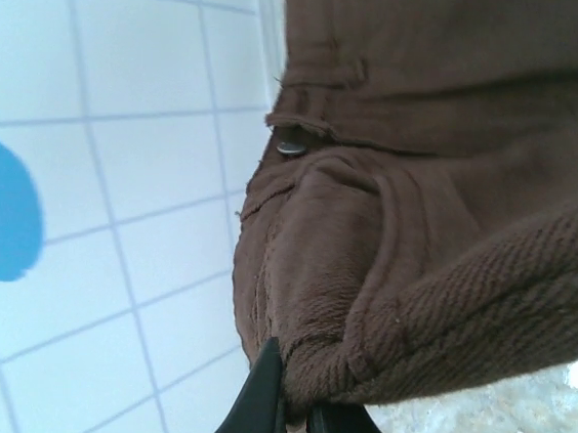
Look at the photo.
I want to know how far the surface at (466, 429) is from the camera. 10.4 inches
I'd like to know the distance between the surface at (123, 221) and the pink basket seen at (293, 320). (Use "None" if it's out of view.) None
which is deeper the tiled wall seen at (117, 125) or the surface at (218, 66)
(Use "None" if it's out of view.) the surface at (218, 66)
